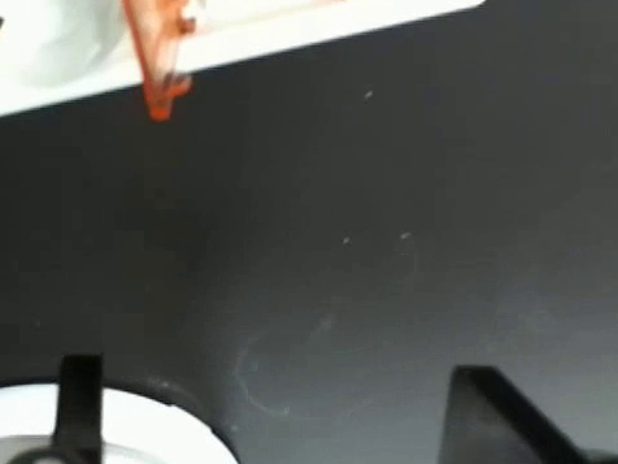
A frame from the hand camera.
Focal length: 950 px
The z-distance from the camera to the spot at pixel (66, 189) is 25.1cm.
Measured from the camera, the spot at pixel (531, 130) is 26.9cm away.
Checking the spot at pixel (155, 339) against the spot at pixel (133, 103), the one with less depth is the spot at pixel (133, 103).
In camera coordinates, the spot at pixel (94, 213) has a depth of 25.8cm.
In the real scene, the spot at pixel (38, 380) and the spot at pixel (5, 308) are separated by 3.2cm, point to point.
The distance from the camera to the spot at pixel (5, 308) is 27.3cm.
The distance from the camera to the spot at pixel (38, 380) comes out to 29.4cm.
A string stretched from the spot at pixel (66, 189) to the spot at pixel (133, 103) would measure 3.1cm.
